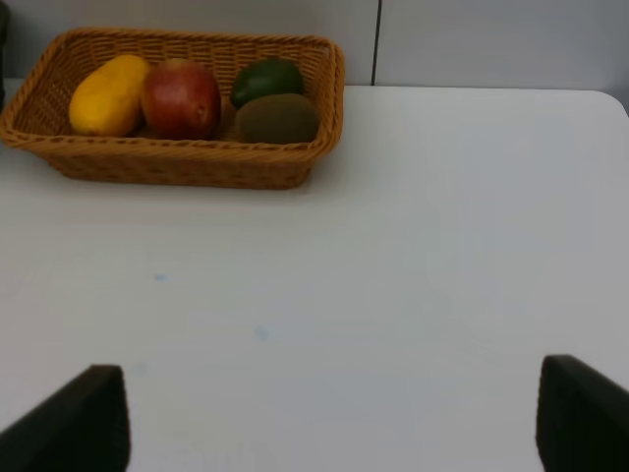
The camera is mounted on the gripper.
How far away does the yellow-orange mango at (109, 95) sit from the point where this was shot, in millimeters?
Approximately 551 millimeters
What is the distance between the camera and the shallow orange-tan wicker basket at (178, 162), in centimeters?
Approximately 51.3 centimeters
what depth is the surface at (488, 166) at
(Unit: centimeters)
Approximately 57.9 centimeters
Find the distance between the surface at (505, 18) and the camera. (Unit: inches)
Approximately 24.4 inches
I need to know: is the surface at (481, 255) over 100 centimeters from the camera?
No
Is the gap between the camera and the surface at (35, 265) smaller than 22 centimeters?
No
